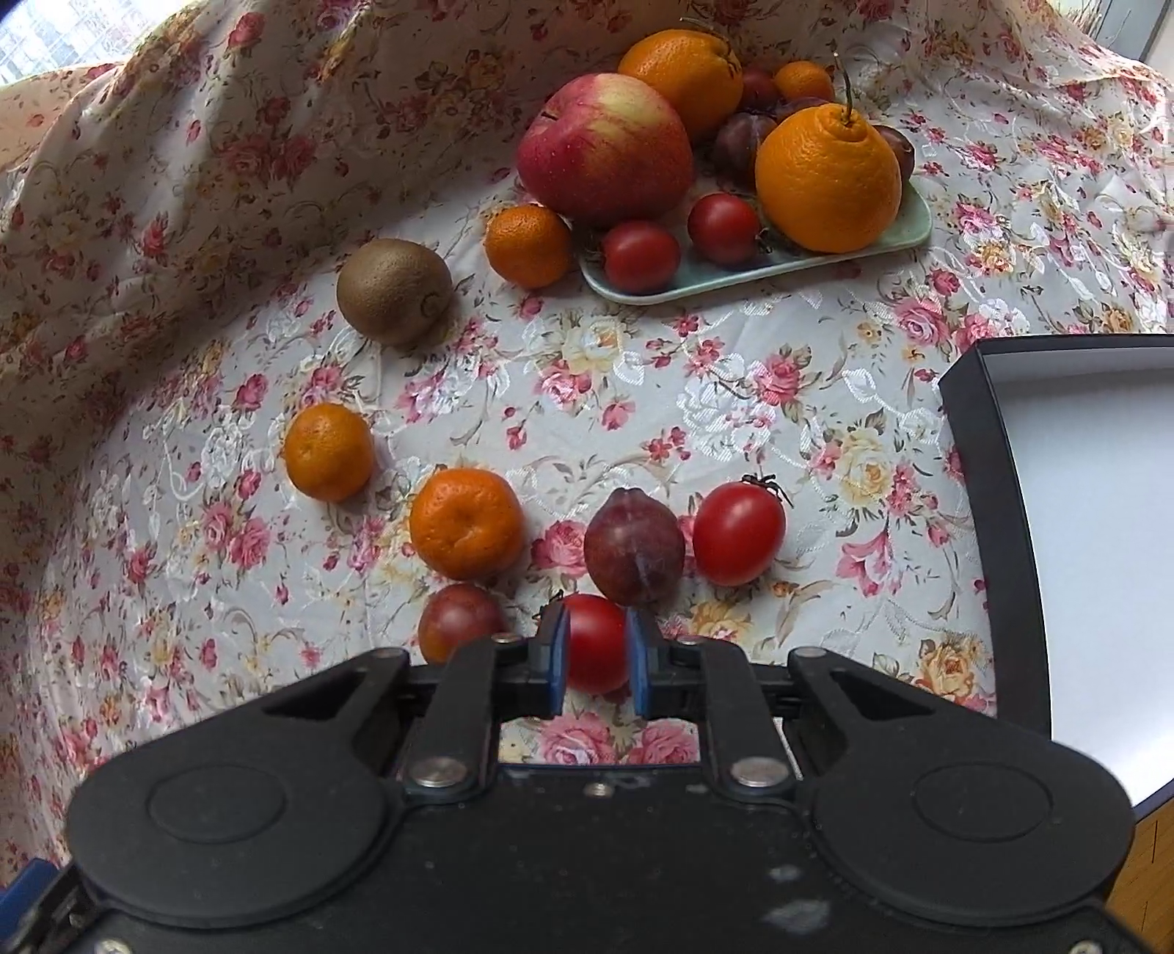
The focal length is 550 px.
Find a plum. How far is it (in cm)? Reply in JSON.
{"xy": [635, 545], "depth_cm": 18.0}
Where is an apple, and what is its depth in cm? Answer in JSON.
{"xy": [606, 151], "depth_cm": 19.1}
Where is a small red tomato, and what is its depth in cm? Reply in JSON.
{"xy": [596, 641], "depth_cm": 17.8}
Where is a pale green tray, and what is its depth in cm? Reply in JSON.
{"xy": [742, 272], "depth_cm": 23.6}
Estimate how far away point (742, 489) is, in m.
0.18
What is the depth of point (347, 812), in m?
0.04
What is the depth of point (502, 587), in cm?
21.4
